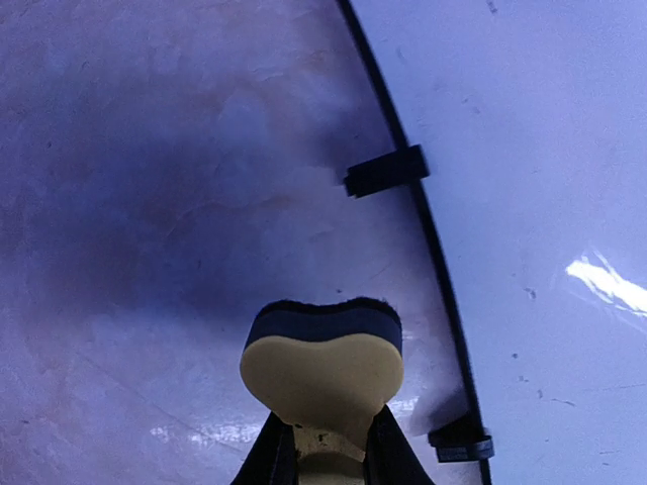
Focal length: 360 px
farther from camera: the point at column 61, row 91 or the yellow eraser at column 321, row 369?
the point at column 61, row 91
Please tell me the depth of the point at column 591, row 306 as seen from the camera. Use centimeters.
11.9 cm
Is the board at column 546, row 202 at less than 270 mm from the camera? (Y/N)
Y
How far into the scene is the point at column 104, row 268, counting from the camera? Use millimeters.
141 mm
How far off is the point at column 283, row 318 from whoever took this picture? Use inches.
3.2 in
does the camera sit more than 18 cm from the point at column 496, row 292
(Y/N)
N
